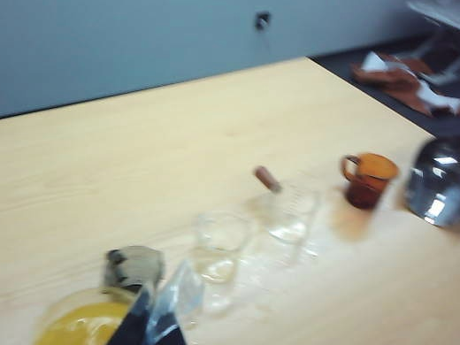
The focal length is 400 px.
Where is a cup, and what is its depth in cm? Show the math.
Pixel: (373, 172)
Edges: (347, 198), (377, 155)
Apparent span = √((377 - 347)² + (198 - 155)²) = 52 px
Physical span ≈ 7.5 cm
Distance from the camera = focal length · physical span / apparent span = 400 · 7.5 / 52 = 57.7 cm
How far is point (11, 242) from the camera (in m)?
0.49
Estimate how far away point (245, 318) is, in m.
0.43
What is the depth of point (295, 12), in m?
2.20
